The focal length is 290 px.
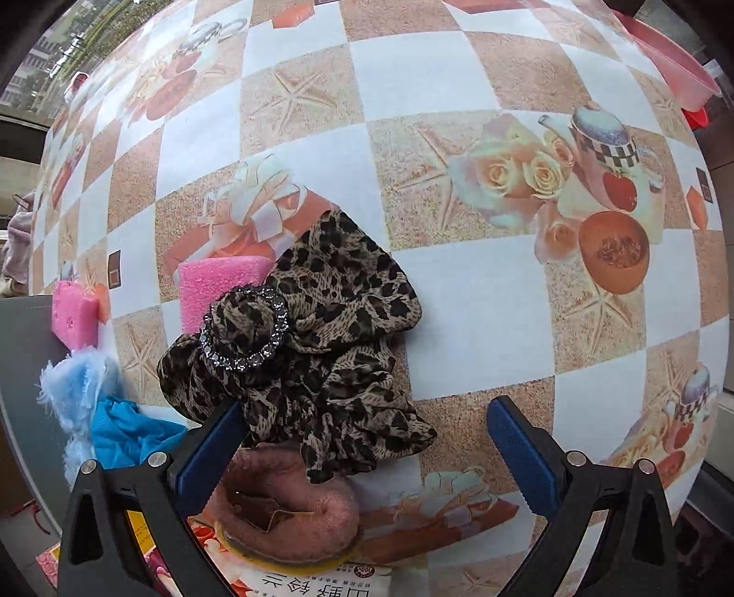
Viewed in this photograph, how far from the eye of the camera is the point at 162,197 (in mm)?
133

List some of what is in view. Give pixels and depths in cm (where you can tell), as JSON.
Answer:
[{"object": "pink knit cuff", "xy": [281, 508]}, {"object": "leopard scrunchie", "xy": [319, 332], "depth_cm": 9.6}, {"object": "small pink sponge", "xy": [216, 285], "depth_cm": 10.6}]

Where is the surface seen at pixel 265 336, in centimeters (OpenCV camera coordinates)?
(-3.3, 1.2, 8.7)

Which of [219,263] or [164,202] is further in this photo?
[164,202]

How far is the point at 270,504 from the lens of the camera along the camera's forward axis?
10.2 cm

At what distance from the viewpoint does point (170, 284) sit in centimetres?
13.3

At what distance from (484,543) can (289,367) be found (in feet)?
0.502

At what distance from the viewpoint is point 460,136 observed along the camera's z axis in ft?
0.356

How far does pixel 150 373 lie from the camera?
0.454 ft

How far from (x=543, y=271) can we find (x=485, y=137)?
6.5cm

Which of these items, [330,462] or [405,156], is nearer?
[330,462]

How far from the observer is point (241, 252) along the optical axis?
0.410ft

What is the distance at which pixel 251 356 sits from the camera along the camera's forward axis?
3.41 inches

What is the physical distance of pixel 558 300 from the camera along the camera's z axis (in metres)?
0.105

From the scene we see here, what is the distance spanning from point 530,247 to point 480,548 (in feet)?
0.557

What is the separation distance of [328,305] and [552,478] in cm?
9.2

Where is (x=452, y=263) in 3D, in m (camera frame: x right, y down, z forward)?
(0.035, -0.014, 0.112)
